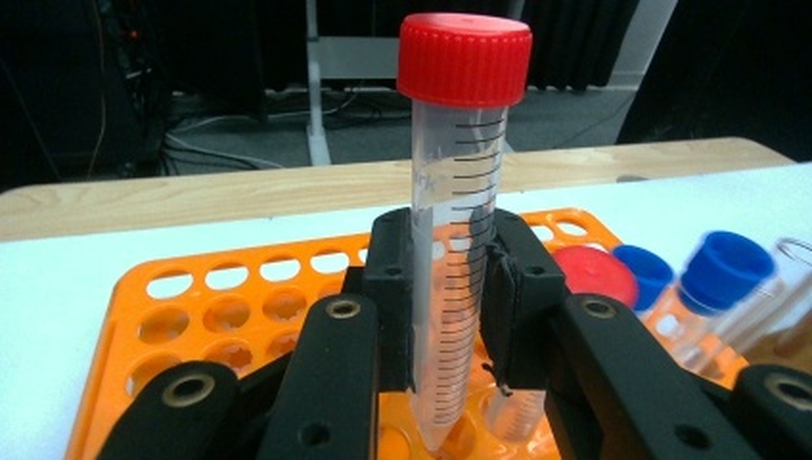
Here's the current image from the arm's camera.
- Pulling the blue cap at (732, 263) to centre it in the picture: is the trailing edge its left or right side?
Options: left | right
- right
- Someone says the red cap at (464, 58) is nearer to the camera than the blue cap at (732, 263). Are they right?
Options: yes | no
- yes
- If you subtract the horizontal image position of the red cap at (464, 58) from that of the blue cap at (732, 263), measured from the left edge, is the result positive?
Options: no | yes
- yes
